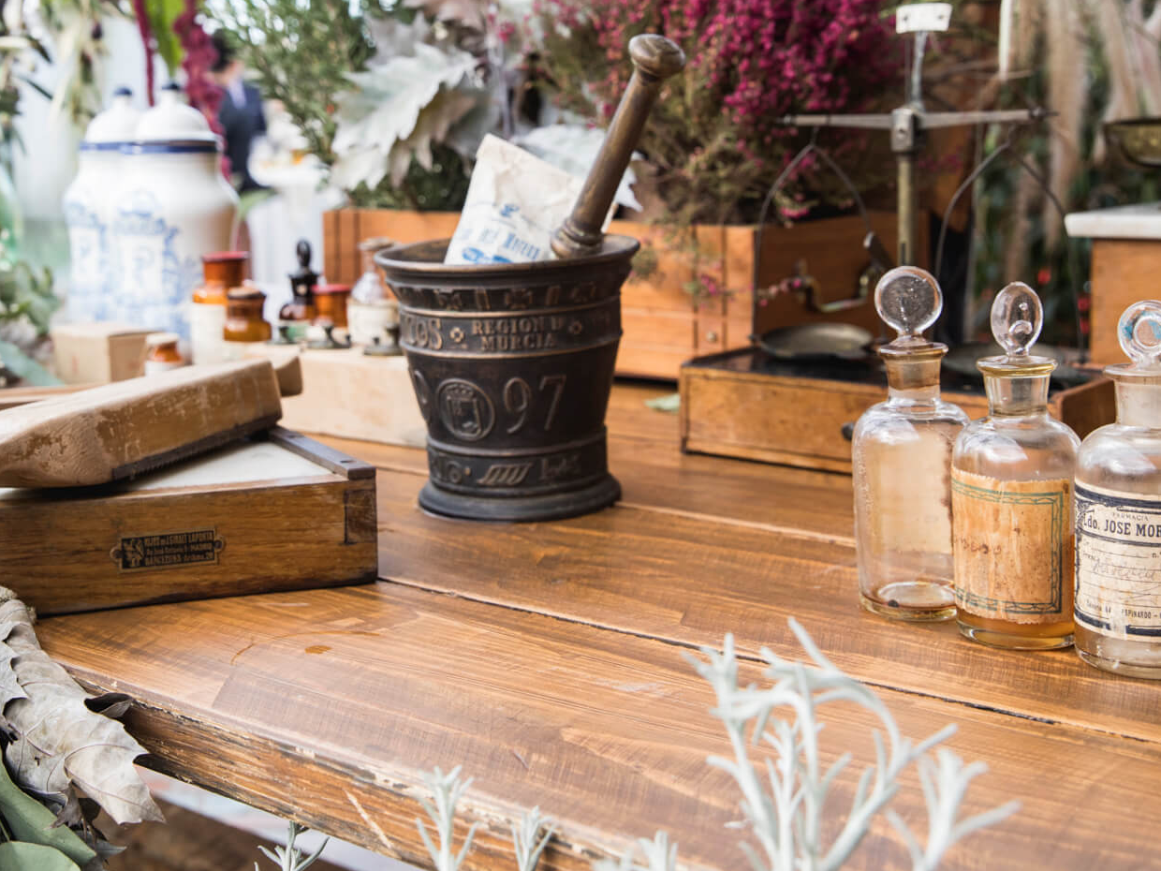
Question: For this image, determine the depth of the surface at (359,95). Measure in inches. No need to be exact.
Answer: The camera is 61in from the surface at (359,95).

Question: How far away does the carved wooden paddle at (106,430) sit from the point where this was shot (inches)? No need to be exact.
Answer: Estimated at 37in.

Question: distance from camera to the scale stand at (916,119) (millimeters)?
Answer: About 1167mm.

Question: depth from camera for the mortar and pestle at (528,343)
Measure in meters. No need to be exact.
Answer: 1.04m or so.

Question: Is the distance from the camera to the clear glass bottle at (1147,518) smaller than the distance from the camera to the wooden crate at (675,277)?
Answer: Yep.

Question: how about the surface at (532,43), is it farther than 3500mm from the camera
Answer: Nope.

